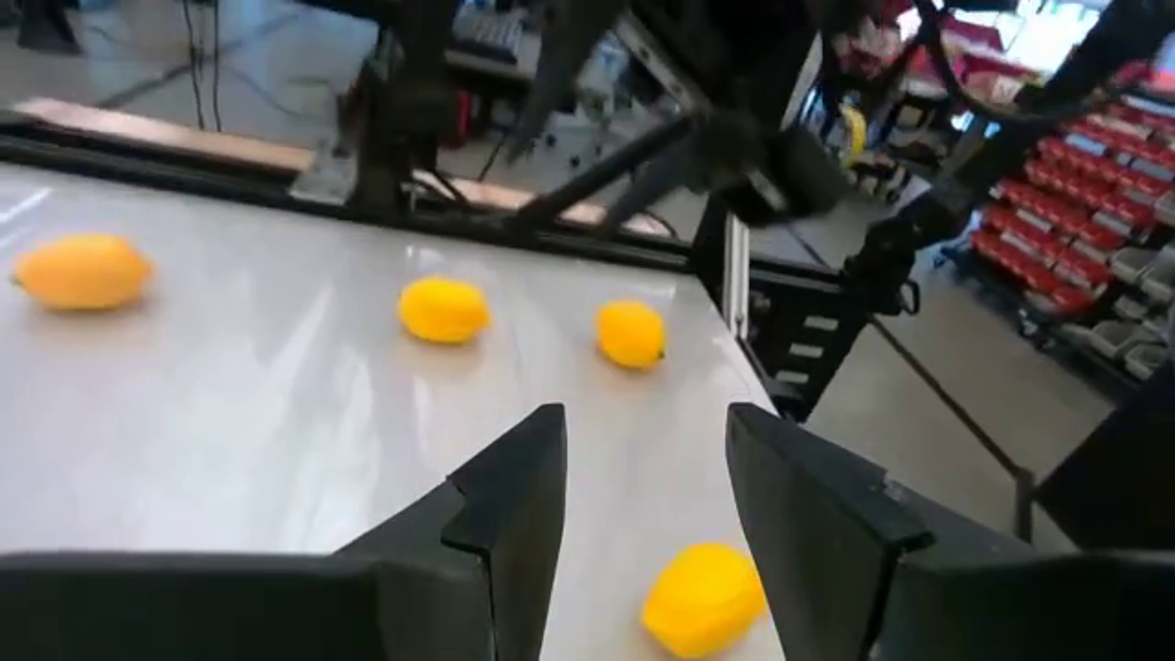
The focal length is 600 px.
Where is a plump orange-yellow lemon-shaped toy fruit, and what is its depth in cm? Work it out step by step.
Position in the image: (630, 327)
Edges: (597, 335), (665, 335)
Apparent size = 665 - 597 = 68 px
Physical size: about 5.6 cm
Distance = focal length * physical size / apparent size = 600 * 5.6 / 68 = 49.4 cm
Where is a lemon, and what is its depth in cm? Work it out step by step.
Position in the image: (83, 272)
Edges: (83, 234), (83, 309)
Apparent size = 309 - 234 = 75 px
Physical size: about 5.0 cm
Distance = focal length * physical size / apparent size = 600 * 5.0 / 75 = 40.0 cm
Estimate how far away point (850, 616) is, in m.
0.065
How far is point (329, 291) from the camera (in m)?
0.492
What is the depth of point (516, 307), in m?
0.547
